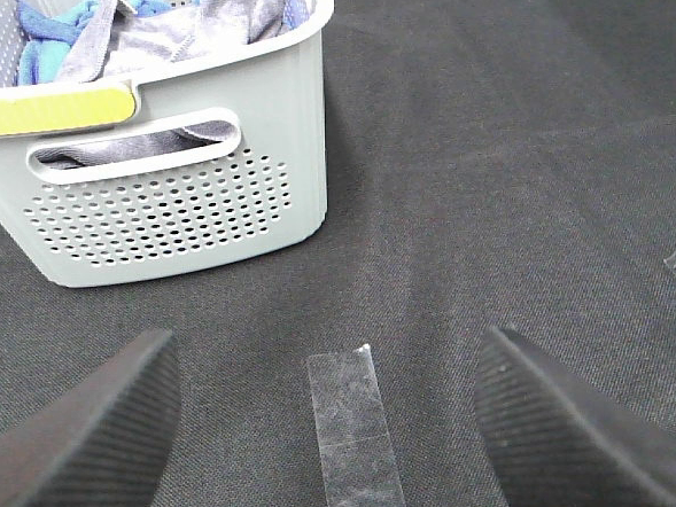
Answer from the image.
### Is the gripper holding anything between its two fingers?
No, nothing

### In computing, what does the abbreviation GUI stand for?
Graphical user interface

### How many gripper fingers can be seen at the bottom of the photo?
Two

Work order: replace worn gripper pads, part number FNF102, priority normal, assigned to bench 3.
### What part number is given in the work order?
FNF102

### What distance separates the spot at pixel [660, 367] from the camera? In centimeters, please.
38.2 cm

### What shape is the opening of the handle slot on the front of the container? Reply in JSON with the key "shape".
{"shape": "elongated rounded slot"}

